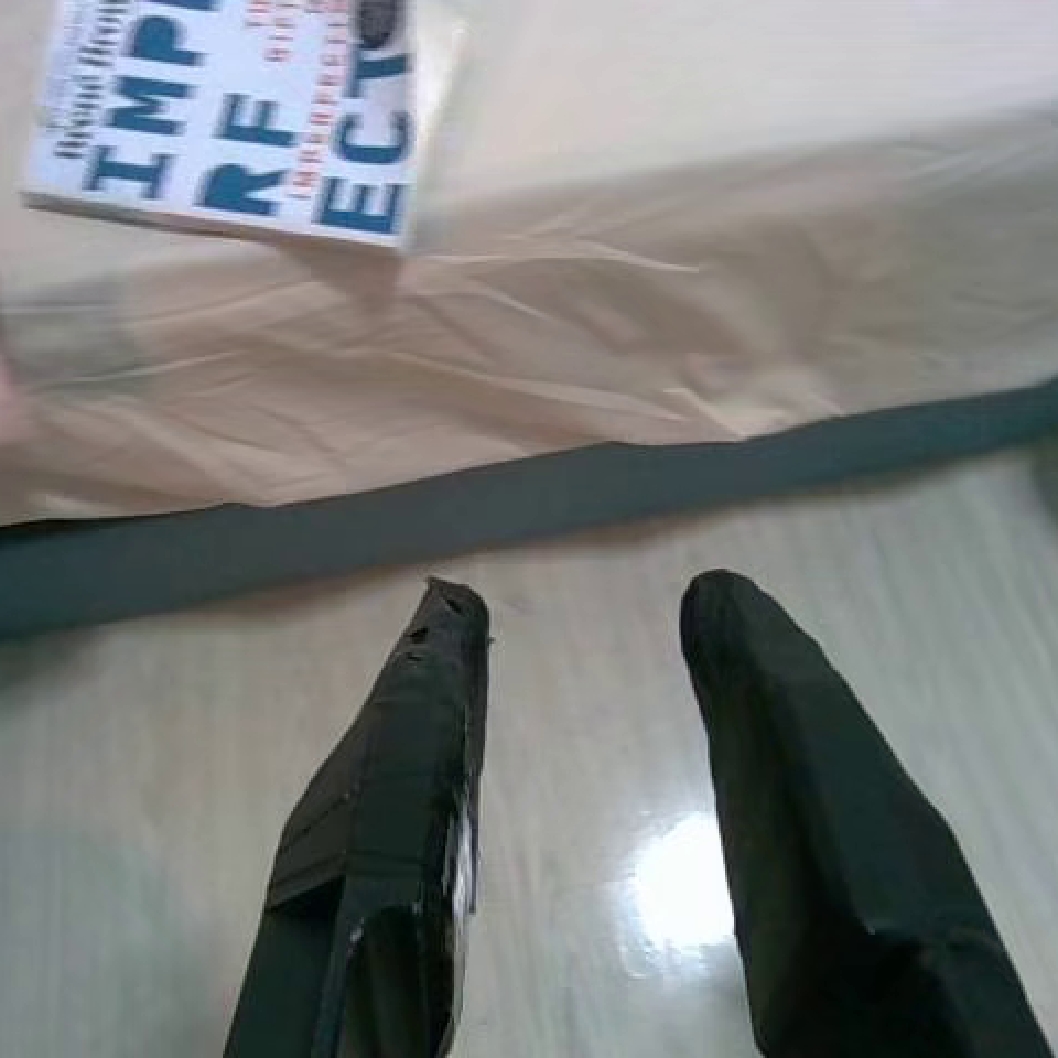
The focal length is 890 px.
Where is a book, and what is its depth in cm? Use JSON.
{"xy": [234, 113], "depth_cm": 45.5}
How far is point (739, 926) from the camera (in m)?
0.081
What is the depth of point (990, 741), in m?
0.729
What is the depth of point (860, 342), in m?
0.578
